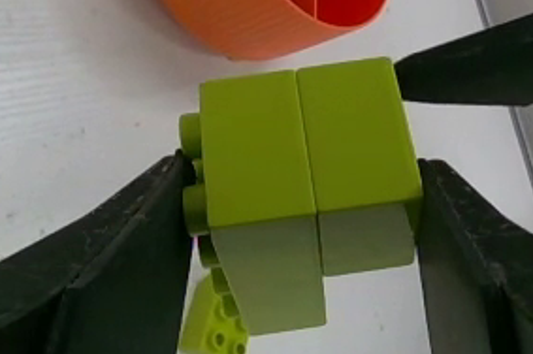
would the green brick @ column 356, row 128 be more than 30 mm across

No.

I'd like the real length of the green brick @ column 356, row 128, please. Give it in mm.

42 mm end to end.

